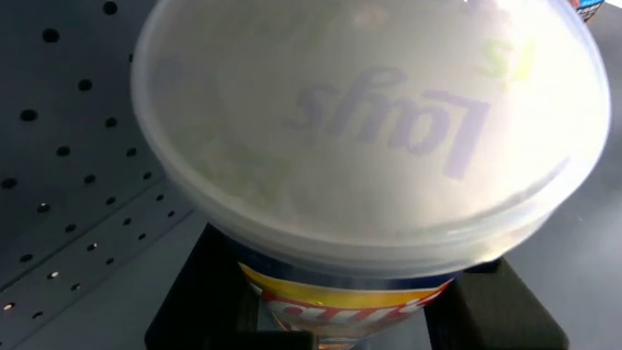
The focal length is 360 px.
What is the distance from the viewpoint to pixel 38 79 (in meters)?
0.159

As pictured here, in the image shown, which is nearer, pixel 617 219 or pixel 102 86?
pixel 102 86

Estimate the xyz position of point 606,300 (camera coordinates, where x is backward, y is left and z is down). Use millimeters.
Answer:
(-224, -188, 80)

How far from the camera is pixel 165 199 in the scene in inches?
9.84

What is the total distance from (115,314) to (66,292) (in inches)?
1.31

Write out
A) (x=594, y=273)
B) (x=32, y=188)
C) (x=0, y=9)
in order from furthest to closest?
(x=594, y=273) → (x=32, y=188) → (x=0, y=9)

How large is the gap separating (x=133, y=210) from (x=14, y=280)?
0.230ft

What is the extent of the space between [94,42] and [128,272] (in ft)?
0.502

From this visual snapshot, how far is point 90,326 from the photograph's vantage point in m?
0.218

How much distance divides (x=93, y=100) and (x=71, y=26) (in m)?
0.037

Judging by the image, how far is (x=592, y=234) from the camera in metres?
0.251

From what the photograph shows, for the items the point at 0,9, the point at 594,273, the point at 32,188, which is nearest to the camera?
the point at 0,9

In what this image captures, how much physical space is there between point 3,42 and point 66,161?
0.064m

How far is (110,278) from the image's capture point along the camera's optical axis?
0.239 m

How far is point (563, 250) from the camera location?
245mm

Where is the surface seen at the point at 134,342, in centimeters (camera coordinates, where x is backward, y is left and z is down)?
(-21.5, 10.9, 10.4)

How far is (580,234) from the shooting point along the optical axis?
25.2cm

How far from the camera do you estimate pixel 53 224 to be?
0.632 ft

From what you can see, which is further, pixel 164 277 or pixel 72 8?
pixel 164 277

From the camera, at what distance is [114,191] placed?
0.693ft

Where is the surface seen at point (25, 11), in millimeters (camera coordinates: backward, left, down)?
(-145, 117, -67)

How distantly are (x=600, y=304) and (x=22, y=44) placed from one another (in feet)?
1.124

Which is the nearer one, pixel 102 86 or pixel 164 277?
pixel 102 86
